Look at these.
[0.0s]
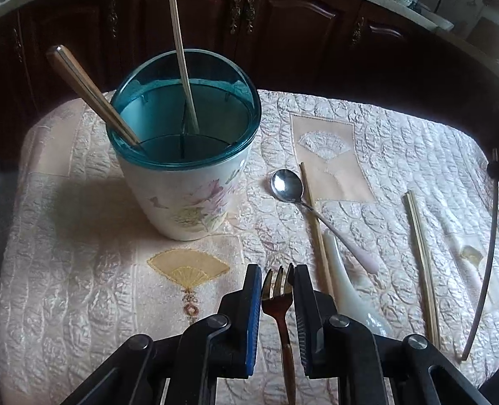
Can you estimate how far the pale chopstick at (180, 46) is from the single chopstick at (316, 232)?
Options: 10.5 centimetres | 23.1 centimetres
23.1 centimetres
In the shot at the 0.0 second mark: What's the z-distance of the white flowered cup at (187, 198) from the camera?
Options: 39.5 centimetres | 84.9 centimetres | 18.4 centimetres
18.4 centimetres
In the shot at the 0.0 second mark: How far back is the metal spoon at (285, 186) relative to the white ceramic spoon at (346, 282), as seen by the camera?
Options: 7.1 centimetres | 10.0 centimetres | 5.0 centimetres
7.1 centimetres
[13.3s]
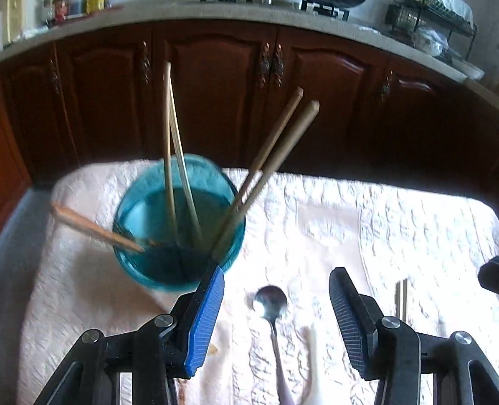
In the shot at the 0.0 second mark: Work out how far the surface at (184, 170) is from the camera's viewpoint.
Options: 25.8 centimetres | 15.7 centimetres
15.7 centimetres
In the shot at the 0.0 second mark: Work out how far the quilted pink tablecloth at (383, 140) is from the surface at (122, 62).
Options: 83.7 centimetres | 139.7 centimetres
83.7 centimetres
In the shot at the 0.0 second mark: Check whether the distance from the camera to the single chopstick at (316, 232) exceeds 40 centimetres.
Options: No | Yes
No
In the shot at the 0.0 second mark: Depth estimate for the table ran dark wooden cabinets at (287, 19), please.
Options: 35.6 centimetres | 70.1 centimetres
70.1 centimetres
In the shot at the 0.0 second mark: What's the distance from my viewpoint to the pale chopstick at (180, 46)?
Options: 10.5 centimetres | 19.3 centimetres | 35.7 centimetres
19.3 centimetres
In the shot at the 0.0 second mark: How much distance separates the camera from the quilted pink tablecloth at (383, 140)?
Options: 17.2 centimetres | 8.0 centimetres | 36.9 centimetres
36.9 centimetres
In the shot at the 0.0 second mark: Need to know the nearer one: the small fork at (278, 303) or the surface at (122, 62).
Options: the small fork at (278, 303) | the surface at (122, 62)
the small fork at (278, 303)
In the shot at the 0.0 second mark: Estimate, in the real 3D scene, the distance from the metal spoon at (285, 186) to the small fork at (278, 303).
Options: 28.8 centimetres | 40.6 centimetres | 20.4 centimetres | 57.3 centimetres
20.4 centimetres
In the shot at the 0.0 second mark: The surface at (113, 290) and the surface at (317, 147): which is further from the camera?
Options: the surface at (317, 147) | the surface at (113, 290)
the surface at (317, 147)
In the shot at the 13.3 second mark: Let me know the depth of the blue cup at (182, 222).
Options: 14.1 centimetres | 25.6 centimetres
25.6 centimetres
